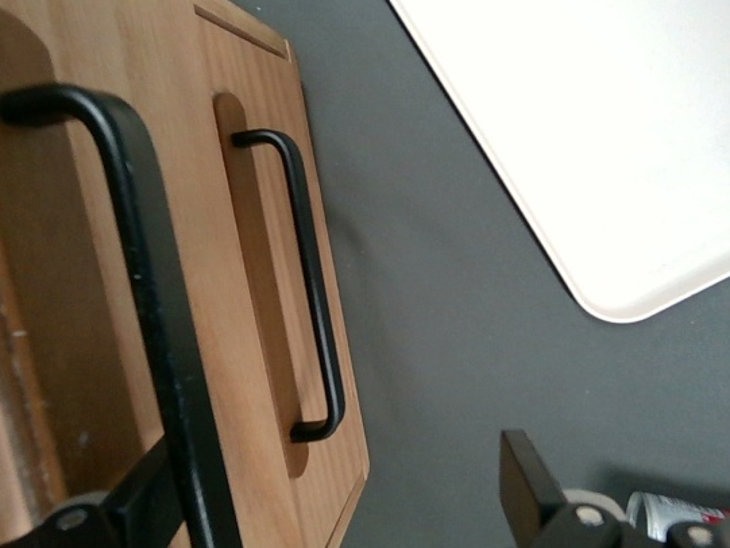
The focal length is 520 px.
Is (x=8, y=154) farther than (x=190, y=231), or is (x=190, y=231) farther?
(x=190, y=231)

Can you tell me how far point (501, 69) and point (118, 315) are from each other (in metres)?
0.29

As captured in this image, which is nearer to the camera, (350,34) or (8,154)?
(8,154)

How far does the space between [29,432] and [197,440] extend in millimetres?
39

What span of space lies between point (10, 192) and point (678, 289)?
37.5 centimetres

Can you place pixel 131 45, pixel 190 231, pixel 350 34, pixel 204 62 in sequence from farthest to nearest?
pixel 350 34
pixel 204 62
pixel 190 231
pixel 131 45

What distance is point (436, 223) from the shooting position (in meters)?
0.38

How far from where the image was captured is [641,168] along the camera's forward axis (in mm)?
340

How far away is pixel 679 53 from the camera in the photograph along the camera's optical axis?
12.62 inches

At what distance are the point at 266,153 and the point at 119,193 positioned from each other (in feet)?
0.61

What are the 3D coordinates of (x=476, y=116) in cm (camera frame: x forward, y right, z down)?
(35.8, 7.8, -11.0)

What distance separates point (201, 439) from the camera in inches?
4.95

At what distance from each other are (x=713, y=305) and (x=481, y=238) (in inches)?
6.40

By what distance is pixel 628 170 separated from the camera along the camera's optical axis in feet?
1.12

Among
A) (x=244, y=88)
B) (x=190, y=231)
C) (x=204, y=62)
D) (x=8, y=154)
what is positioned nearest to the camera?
(x=8, y=154)

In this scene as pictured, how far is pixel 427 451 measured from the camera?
1.381ft

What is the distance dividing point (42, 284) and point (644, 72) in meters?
0.35

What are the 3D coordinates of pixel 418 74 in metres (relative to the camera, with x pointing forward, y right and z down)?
(0.364, 0.038, -0.141)

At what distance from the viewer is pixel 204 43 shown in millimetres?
241

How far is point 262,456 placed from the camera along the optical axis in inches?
9.61

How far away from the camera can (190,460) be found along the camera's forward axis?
0.12m

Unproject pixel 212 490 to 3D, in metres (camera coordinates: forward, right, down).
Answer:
(0.127, -0.037, 0.053)

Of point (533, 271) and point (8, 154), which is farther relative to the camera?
point (533, 271)
